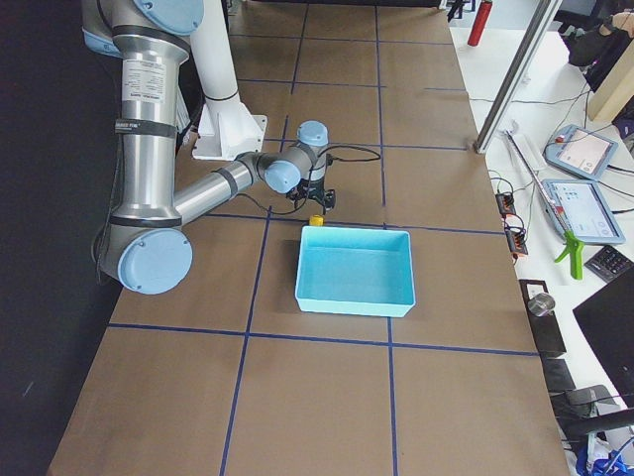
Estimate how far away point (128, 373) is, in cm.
96.4
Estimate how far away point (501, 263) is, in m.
1.15
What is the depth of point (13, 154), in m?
0.76
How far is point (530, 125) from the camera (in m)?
1.70
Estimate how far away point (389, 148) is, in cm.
146.2
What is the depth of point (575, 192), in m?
1.43
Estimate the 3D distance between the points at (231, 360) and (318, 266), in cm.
37.1
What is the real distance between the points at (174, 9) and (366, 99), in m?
1.20
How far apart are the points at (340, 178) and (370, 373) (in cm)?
69.6
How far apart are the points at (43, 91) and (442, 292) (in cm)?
114.4
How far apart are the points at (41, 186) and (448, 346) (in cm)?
109.6
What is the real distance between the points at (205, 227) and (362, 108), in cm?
86.1
